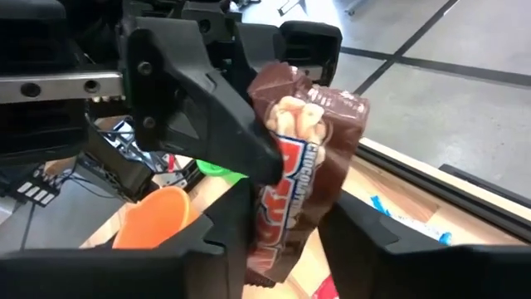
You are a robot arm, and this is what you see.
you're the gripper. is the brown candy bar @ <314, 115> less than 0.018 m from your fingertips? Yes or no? No
